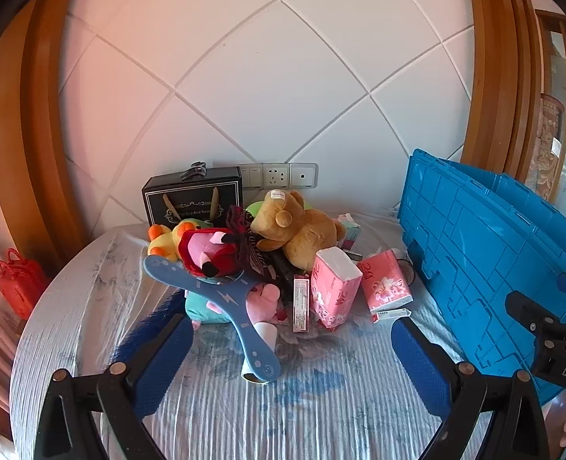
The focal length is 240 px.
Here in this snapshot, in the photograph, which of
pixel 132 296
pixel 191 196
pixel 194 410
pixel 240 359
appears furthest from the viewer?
pixel 191 196

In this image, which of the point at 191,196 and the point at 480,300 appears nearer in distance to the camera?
the point at 480,300

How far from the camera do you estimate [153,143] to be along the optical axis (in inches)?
25.71

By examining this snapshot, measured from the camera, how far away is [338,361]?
0.36 metres

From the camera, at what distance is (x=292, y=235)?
44.4 centimetres

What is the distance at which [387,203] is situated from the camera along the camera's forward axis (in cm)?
86.5

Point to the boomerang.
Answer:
(214, 293)

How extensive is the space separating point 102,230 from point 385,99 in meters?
1.15

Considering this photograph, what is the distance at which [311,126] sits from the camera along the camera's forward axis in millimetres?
700

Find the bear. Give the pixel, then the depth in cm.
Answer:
(296, 226), 44.2 cm

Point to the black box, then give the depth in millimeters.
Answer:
(192, 197), 619 millimeters

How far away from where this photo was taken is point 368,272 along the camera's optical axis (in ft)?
1.57

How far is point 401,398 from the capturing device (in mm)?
286

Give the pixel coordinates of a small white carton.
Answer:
(393,315)

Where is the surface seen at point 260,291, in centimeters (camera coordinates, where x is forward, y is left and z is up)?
(42.7, 4.2, -11.2)

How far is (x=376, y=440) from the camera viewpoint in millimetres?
226

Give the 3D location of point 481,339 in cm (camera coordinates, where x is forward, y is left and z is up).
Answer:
(26.3, -32.9, -17.4)

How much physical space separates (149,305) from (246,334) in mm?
237

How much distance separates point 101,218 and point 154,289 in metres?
0.53

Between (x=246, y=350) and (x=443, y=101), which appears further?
(x=443, y=101)

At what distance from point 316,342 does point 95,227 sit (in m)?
0.92
